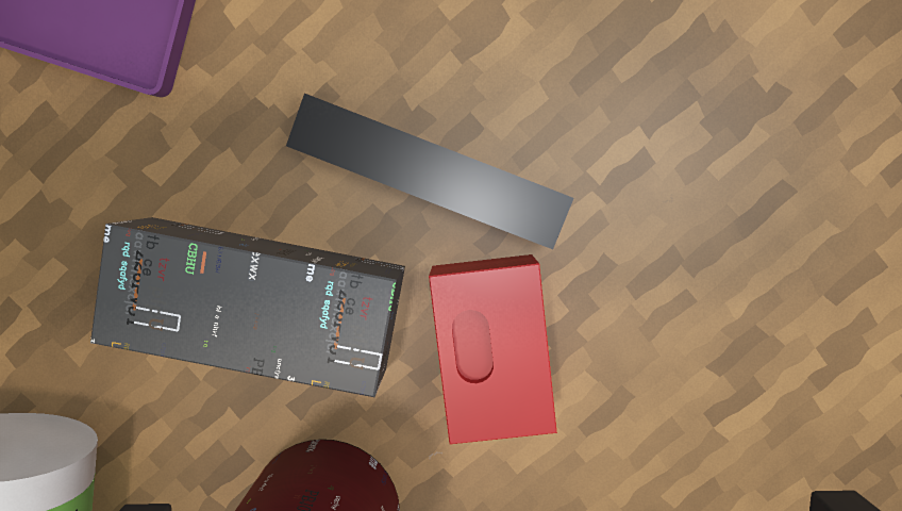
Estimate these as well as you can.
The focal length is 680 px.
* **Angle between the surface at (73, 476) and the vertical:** 11 deg
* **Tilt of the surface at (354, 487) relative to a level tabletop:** 90 deg
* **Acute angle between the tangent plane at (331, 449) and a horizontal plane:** 90 deg
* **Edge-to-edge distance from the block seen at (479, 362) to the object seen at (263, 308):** 0.5 inches
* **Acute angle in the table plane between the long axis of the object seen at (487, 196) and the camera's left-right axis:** 21 deg
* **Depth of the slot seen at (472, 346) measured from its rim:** 0.2 inches
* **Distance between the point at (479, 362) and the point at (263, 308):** 3.4 inches
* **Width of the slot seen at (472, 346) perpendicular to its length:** 0.6 inches
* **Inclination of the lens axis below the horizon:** 83 deg
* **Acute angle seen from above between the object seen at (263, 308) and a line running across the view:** 11 deg
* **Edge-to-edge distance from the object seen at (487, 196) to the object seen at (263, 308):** 1.2 inches
